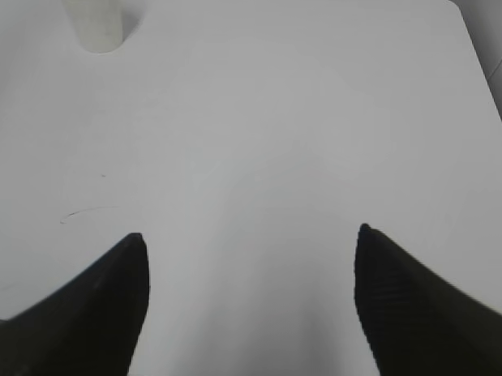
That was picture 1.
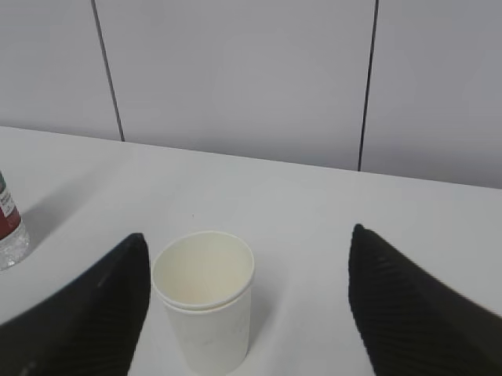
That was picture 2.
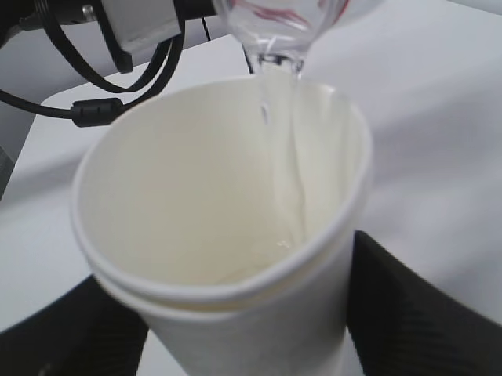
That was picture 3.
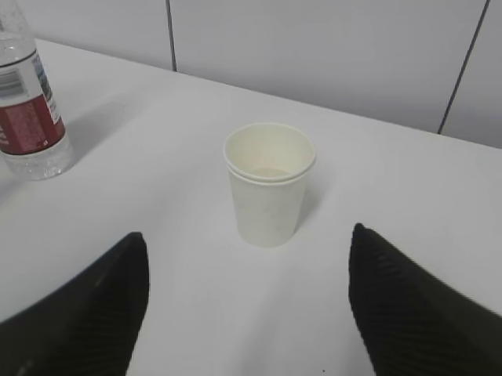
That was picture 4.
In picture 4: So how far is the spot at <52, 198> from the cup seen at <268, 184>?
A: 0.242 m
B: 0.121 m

A

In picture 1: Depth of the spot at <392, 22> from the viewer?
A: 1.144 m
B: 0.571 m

B

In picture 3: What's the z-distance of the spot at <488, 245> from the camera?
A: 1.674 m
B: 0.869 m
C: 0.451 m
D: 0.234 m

D

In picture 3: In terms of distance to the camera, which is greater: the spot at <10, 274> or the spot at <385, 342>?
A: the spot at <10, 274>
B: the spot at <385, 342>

A

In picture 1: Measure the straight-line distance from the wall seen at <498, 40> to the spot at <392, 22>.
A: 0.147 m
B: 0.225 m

A

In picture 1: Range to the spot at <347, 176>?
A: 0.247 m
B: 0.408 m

B

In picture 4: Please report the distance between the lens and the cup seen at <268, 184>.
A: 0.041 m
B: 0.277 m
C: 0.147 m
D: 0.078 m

B

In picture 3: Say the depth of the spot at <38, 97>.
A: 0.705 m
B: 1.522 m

A

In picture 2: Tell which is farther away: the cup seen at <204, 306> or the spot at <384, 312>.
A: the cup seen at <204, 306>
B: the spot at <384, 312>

A

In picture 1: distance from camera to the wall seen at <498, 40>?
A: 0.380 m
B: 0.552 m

B

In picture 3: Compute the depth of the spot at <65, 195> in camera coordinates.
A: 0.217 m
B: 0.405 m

B

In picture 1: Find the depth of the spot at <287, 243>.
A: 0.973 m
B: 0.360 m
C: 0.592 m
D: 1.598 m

B

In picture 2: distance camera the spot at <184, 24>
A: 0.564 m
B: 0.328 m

A

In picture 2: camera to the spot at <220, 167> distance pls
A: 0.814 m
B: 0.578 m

B

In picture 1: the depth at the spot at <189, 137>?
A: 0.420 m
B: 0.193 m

A

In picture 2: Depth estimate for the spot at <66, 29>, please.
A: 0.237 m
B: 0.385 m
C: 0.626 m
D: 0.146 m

C

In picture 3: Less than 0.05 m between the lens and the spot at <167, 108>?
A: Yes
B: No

B

